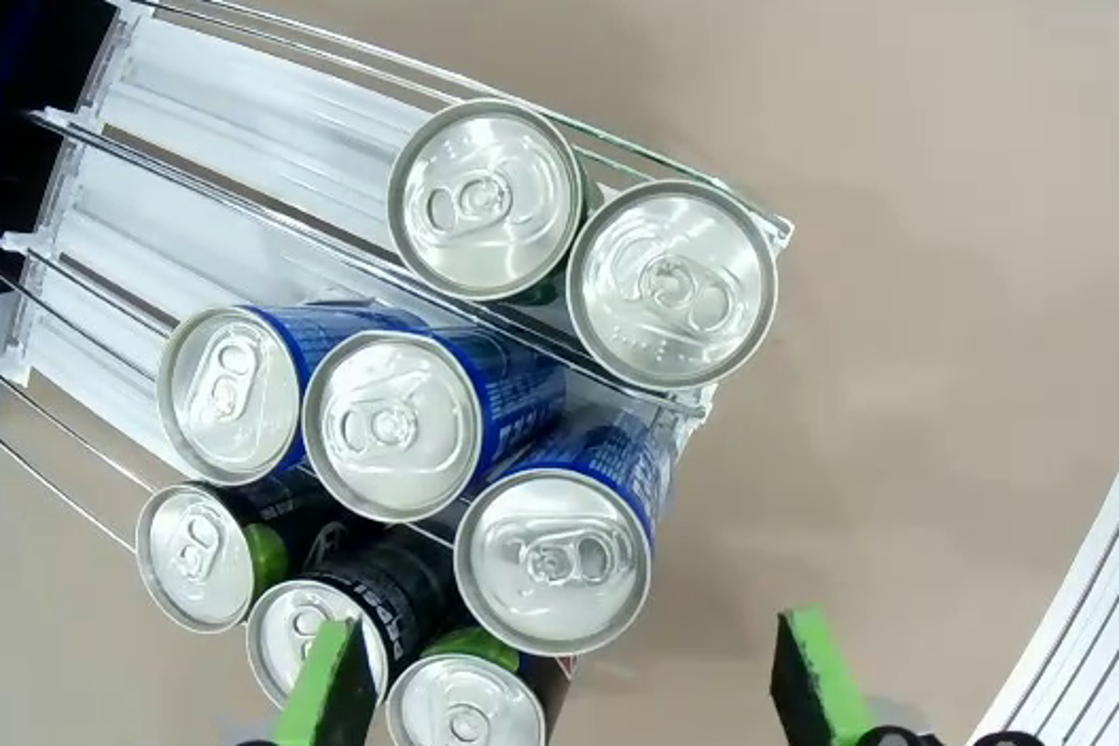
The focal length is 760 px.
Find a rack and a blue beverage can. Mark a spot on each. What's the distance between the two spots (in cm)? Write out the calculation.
Rack: pixel (308, 204), depth ≈ 33.8 cm
Blue beverage can: pixel (554, 556), depth ≈ 19.4 cm
Difference in the image plane ≈ 17.7 cm
Depth difference = 33.8 - 19.4 = 14.4 cm
Total distance = √(difference in the image plane² + depth difference²) = √(17.7² + 14.4²) = 22.8 cm
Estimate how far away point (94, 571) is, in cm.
38.6
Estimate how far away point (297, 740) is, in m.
0.10
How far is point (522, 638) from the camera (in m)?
0.20
